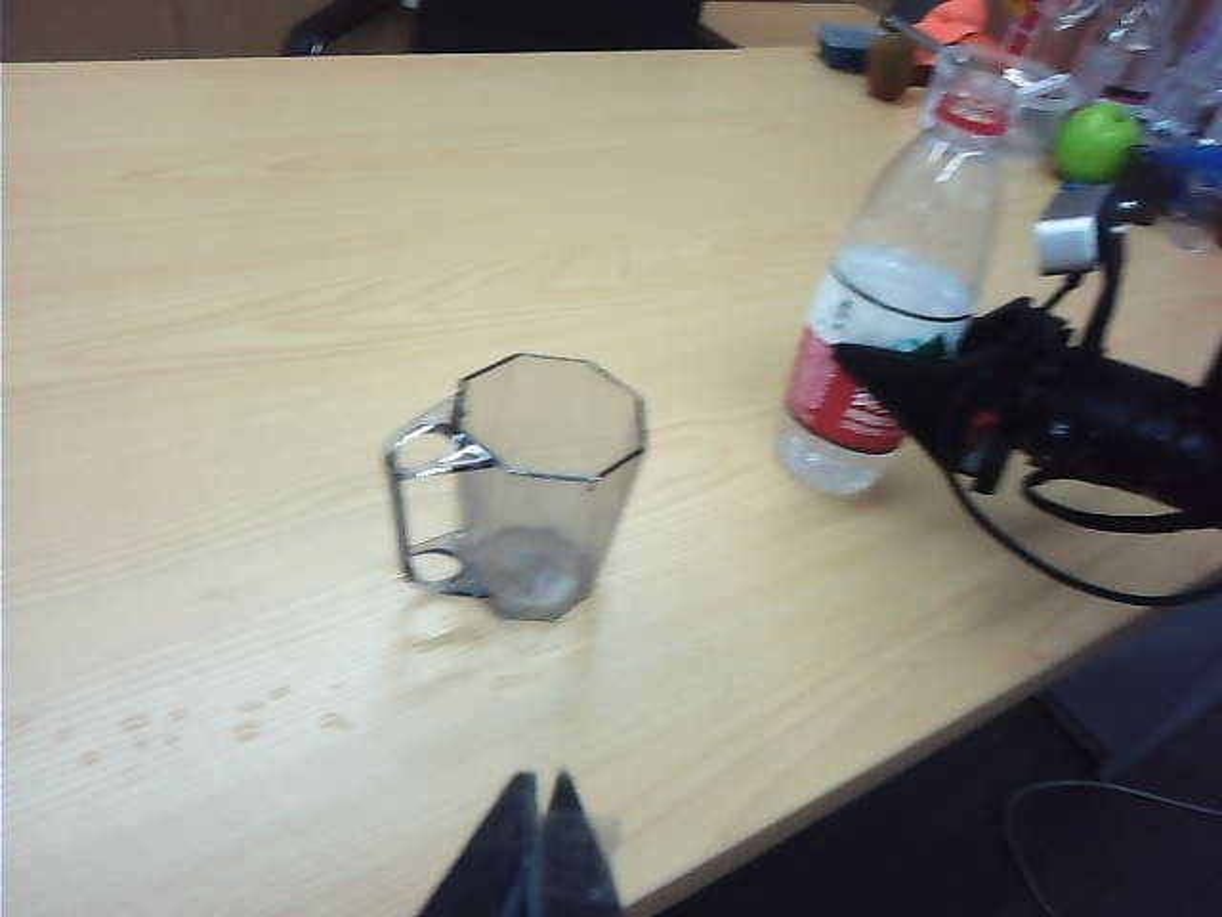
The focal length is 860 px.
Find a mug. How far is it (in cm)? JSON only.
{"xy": [545, 430], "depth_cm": 39.5}
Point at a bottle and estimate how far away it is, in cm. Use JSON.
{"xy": [902, 281], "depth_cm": 40.8}
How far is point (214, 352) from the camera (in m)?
0.50
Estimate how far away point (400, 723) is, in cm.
35.6
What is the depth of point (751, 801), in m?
0.36
